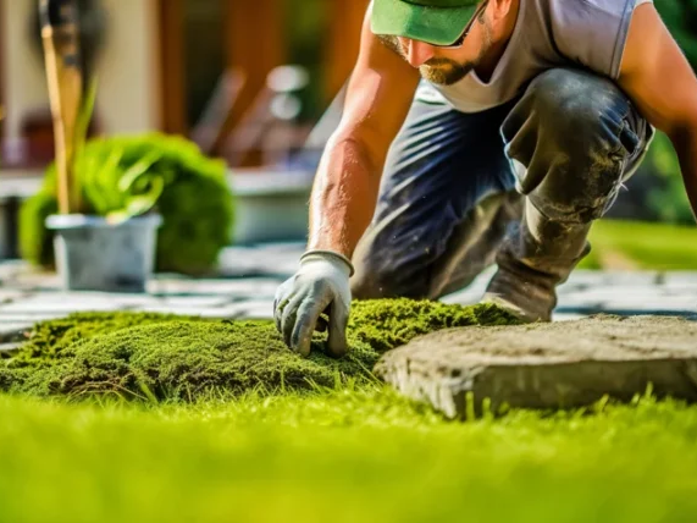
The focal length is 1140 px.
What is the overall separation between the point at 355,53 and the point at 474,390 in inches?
402

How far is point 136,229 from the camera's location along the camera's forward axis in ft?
16.5

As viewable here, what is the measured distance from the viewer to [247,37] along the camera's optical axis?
1204 cm

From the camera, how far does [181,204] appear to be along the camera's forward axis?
5.98 meters

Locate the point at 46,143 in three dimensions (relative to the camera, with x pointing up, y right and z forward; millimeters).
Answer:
(1205, -3083, 11637)

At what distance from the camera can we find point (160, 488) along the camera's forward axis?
1.39 m

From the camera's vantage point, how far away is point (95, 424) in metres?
1.76

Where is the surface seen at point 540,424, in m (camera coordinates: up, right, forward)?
(-0.28, 0.33, 1.96)

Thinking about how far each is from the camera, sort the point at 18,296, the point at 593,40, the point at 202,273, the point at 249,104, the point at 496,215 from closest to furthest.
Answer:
the point at 593,40 → the point at 496,215 → the point at 18,296 → the point at 202,273 → the point at 249,104

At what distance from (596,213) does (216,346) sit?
43.3 inches

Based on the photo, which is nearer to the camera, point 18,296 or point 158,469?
point 158,469

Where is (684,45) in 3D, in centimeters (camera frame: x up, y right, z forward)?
(130, 203, 696)

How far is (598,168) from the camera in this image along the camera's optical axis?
112 inches

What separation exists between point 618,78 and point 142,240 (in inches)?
109

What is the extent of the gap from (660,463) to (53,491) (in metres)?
0.86

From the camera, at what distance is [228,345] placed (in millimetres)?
2638

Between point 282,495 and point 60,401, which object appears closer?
point 282,495

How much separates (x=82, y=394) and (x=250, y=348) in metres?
0.40

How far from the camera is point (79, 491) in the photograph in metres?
1.37

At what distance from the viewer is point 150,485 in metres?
1.39

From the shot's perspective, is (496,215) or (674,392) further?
(496,215)

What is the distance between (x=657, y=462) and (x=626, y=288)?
11.2 ft

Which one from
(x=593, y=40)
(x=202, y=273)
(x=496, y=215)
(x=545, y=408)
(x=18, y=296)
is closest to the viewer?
(x=545, y=408)
